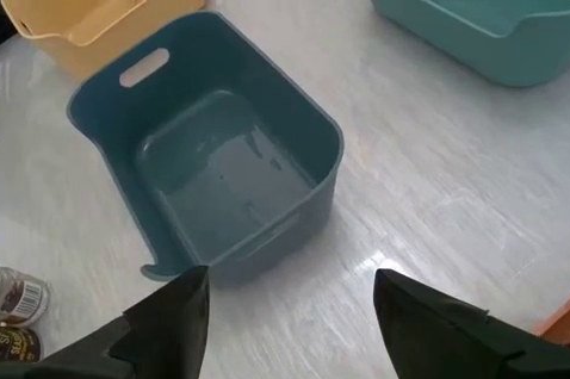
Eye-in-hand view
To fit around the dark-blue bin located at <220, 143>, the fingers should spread 14.7 centimetres.
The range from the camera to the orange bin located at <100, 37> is 37.9 centimetres.
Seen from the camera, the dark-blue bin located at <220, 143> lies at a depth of 34.2 centimetres.
